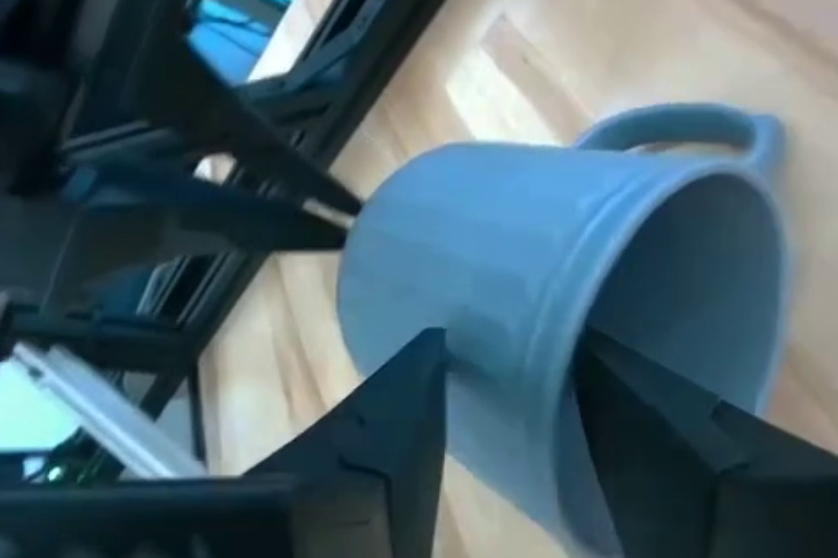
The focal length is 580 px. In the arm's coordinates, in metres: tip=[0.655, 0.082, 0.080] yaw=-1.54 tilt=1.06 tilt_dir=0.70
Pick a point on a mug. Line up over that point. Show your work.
Mug: at (526, 244)
Going straight down, the gripper lands at: (525, 350)
Error right in the image ~ 0.009 m
Error up in the image ~ 0.017 m
Image right, in the arm's axes = (cos(yaw), sin(yaw)) = (cos(-1.54), sin(-1.54)) = (0.031, -1.000)
Image up, in the arm's axes = (-sin(yaw), cos(yaw)) = (1.000, 0.031)
Move = error right * image right + error up * image up = 0.009 * (0.031, -1.000) + 0.017 * (1.000, 0.031) = (0.017, -0.008) m
Goal = tip + move = (0.655, 0.082) + (0.017, -0.008) = (0.672, 0.074) m
Length of the move = sqrt(0.017**2 + (-0.008)**2) = 0.019 m
Already lined up (within 0.02 m)? 0.019 < 0.02, so yes
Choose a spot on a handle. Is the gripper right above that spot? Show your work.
Handle: at (667, 122)
Going straight down, the gripper lands at: (525, 350)
Error right in the image ~ 0.004 m
Error up in the image ~ 0.081 m
Image right, in the arm's axes = (cos(yaw), sin(yaw)) = (cos(-1.54), sin(-1.54)) = (0.031, -1.000)
Image up, in the arm's axes = (-sin(yaw), cos(yaw)) = (1.000, 0.031)
Move = error right * image right + error up * image up = 0.004 * (0.031, -1.000) + 0.081 * (1.000, 0.031) = (0.081, -0.001) m
Goal = tip + move = (0.655, 0.082) + (0.081, -0.001) = (0.736, 0.081) m
Length of the move = sqrt(0.081**2 + (-0.001)**2) = 0.081 m
Lined up (within 0.02 m)? 0.081 >= 0.02, so no
